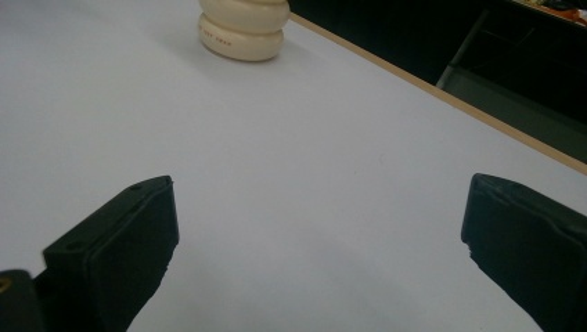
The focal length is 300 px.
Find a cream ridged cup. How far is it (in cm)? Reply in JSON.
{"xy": [241, 24], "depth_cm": 31.5}
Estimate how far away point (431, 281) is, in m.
0.188
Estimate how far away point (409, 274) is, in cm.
18.8
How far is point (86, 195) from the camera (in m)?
0.174
